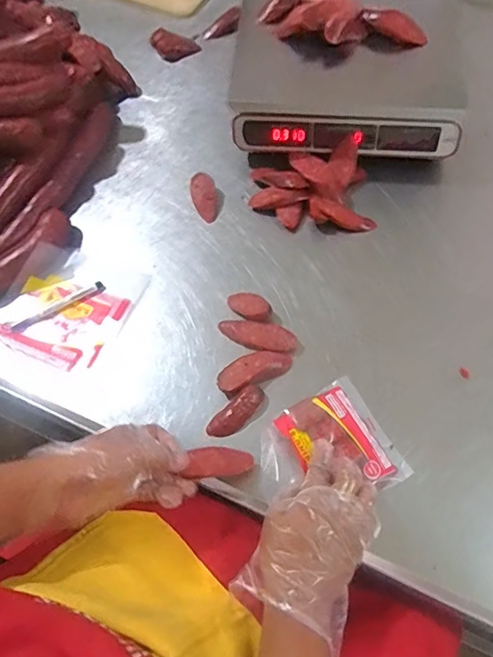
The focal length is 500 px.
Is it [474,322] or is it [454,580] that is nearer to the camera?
[454,580]

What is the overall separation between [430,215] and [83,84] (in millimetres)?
596

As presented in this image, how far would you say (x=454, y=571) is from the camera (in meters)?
0.522

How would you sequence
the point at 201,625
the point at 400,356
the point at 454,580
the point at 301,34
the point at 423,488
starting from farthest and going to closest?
the point at 301,34
the point at 400,356
the point at 423,488
the point at 454,580
the point at 201,625

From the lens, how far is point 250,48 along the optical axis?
0.851m

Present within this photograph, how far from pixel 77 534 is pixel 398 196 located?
2.165ft

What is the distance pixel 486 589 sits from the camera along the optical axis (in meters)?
0.509

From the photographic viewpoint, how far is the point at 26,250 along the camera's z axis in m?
0.748

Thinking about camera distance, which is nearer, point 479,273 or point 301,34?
point 479,273

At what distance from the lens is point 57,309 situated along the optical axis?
0.736 metres

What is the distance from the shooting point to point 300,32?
32.44 inches

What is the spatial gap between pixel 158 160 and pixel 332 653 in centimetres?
76.5

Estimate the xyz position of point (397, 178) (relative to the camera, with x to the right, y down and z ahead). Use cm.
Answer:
(25.0, -23.4, 82.0)

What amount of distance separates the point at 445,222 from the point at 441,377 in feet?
0.896

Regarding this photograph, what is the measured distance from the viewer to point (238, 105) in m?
0.787

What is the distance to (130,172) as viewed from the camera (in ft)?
2.869

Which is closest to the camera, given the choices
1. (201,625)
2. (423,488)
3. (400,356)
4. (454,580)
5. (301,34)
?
(201,625)

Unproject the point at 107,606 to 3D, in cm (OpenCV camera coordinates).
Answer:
(-12.3, 25.6, 44.7)

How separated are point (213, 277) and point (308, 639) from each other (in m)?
0.492

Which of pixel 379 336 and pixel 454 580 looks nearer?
pixel 454 580

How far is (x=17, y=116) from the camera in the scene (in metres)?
0.790

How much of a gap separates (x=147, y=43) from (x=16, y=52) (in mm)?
299

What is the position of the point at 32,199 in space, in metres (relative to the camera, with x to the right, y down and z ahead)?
(-0.303, -0.179, 0.799)
